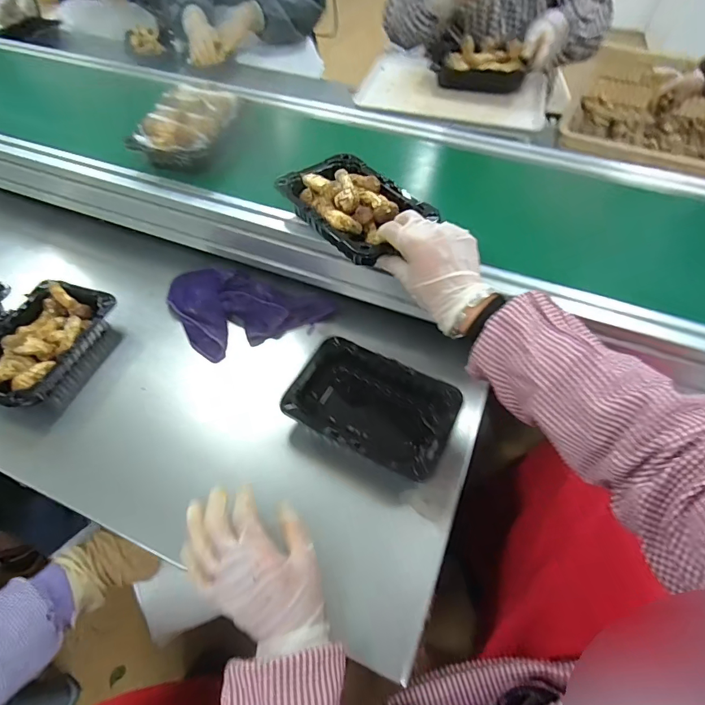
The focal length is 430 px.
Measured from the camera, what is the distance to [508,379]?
394 millimetres

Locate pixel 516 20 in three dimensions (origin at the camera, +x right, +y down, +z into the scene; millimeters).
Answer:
(351, -715, 947)

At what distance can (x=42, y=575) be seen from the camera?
416mm

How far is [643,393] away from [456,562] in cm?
57.7

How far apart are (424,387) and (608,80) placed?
1.221m

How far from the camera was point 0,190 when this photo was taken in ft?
2.272

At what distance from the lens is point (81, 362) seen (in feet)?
1.760

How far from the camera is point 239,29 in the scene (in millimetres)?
1029

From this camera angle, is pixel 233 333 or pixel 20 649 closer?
pixel 20 649

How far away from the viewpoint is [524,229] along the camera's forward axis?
3.359 feet

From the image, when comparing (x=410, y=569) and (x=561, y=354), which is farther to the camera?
(x=410, y=569)

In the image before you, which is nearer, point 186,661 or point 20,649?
point 20,649

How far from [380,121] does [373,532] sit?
0.619 m

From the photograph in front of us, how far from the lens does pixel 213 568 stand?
14.38 inches

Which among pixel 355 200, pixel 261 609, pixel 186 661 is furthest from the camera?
pixel 186 661

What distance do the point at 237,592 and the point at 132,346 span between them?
0.360 m

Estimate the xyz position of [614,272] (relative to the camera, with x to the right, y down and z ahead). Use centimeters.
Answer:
(56.7, -17.4, 95.1)

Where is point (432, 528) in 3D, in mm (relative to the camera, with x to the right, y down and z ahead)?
(83, 184, 445)

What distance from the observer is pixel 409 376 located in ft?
1.696

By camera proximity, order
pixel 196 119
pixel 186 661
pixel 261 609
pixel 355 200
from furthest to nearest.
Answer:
pixel 186 661 > pixel 196 119 > pixel 355 200 > pixel 261 609

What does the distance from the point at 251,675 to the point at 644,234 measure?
953 millimetres

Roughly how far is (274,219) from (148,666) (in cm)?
82.3

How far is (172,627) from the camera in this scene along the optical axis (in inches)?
22.36
